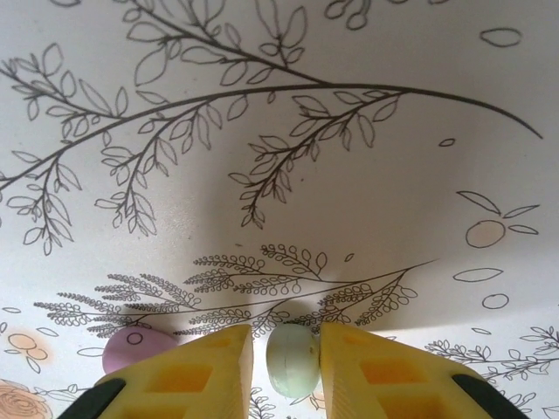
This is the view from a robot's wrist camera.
Relative to the camera, the small mint-green rounded plastic earbud at (293, 358) sits at a depth of 3.5 inches.
Judging from the image, the small mint-green rounded plastic earbud at (293, 358) is about 0.8 inches long.
The breadth of the small mint-green rounded plastic earbud at (293, 358) is about 0.5 inches.
Straight-line distance, the pinkish bud at (131, 348) to the small mint-green rounded plastic earbud at (293, 358): 1.8 inches.
The estimated depth of the pinkish bud at (131, 348) from the camera is 3.7 inches.
